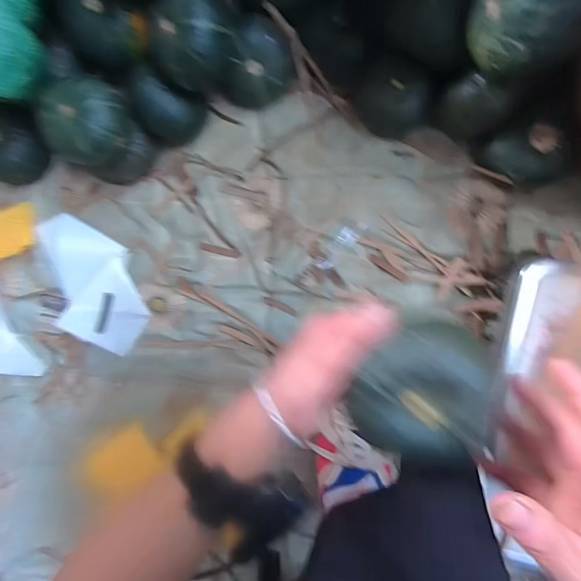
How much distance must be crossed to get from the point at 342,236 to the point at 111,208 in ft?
1.100

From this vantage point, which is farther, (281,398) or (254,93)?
(254,93)

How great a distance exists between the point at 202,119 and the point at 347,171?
216 mm

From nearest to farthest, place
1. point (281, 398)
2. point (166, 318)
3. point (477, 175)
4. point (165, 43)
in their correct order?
point (281, 398) → point (165, 43) → point (477, 175) → point (166, 318)

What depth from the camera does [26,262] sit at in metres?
0.528

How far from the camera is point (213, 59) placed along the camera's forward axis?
392 mm

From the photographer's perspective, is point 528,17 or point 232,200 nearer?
point 528,17

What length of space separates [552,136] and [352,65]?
244 mm

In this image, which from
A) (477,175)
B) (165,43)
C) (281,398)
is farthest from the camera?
(477,175)

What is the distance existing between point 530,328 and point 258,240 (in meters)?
0.345

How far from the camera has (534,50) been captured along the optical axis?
29.0cm

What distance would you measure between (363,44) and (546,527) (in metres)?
0.482

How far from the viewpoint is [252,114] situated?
1.582 ft

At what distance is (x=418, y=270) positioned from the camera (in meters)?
0.459

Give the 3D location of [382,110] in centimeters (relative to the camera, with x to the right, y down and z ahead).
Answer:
(11.9, -23.1, 45.1)

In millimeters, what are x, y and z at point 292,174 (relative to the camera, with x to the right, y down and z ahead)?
(2, -159, 482)

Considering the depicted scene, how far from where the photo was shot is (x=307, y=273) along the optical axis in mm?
484

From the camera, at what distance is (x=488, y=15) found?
304 millimetres

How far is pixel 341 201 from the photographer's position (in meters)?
0.473

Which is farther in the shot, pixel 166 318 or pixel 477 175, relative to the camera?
pixel 166 318

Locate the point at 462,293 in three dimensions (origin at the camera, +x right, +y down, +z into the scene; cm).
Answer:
(21.9, 0.4, 44.6)

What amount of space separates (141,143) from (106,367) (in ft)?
1.064

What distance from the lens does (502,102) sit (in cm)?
37.8
